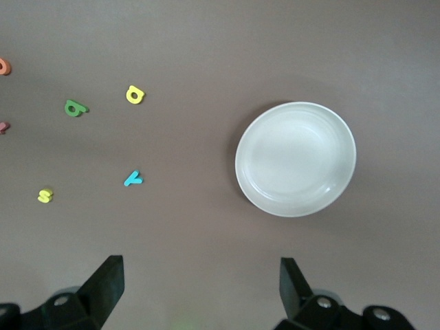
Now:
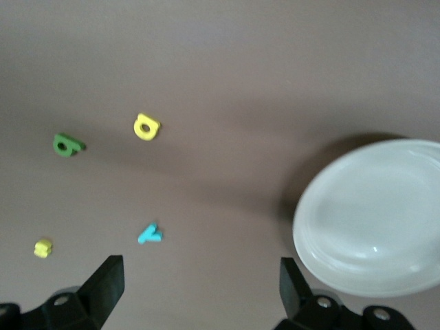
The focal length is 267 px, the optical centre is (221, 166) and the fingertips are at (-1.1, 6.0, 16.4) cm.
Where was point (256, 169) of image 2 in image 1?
[209, 126]
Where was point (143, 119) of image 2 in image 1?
[133, 89]
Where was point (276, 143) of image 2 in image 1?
[222, 107]
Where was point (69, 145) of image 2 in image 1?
[77, 107]
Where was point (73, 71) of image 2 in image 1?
[84, 55]
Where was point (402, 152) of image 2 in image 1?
[300, 111]
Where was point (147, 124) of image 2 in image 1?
[136, 93]
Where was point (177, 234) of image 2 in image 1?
[153, 177]
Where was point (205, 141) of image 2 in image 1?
[175, 106]
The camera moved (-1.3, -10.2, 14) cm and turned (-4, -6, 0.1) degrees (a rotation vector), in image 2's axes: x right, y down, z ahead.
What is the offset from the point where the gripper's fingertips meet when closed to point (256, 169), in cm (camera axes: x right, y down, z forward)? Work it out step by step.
Match in image 1: (209, 126)
Lens distortion: small
Corrected for the turn = (209, 126) rotated by (4, 6, -0.1) degrees = (237, 107)
Parallax in y = 107 - 169 = -62 px
Pixels from centre = 107 - 166 = -59 px
Depth = (focal length · move down - pixels from centre · move ahead) / parallax = (267 · (-10.2) - (-59) · 14) / (-62) = (-2723.4 - (-826)) / (-62) = -1897.4 / (-62) = 30.6 cm
Right of the camera = (x - centre x) · depth / focal length = (256 - 221) · 30.6 / 267 = 4.0 cm
Down from the camera = (y - centre y) · depth / focal length = (169 - 166) · 30.6 / 267 = 0.3 cm
Offset = (right, down, depth) - fingertips = (4.0, 0.3, 30.6) - (-1.1, 6.0, 16.4) = (5.1, -5.7, 14.2) cm
Would closing now pinch that exact spot? no
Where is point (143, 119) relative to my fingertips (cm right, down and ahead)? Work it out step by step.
Match in image 1: (133, 89)
Lens distortion: small
Corrected for the turn = (133, 89) rotated by (4, 6, -0.1) degrees = (161, 71)
Parallax in y = 71 - 119 = -48 px
Pixels from centre = 71 - 166 = -95 px
Depth = (focal length · move down - pixels from centre · move ahead) / parallax = (267 · (-10.2) - (-95) · 14) / (-48) = (-2723.4 - (-1330)) / (-48) = -1393.4 / (-48) = 29.0 cm
Right of the camera = (x - centre x) · depth / focal length = (143 - 221) · 29.0 / 267 = -8.5 cm
Down from the camera = (y - centre y) · depth / focal length = (119 - 166) · 29.0 / 267 = -5.1 cm
Offset = (right, down, depth) - fingertips = (-8.5, -5.1, 29.0) - (-1.1, 6.0, 16.4) = (-7.4, -11.1, 12.6) cm
Would closing now pinch that exact spot? no
